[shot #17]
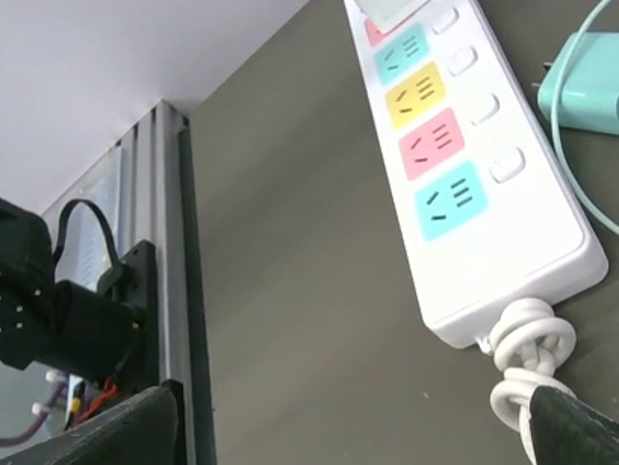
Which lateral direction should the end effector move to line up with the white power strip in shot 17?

Right.

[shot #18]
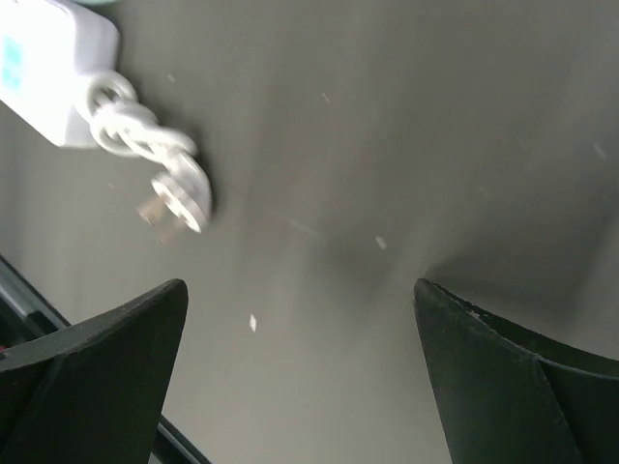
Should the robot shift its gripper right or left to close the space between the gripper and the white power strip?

Left.

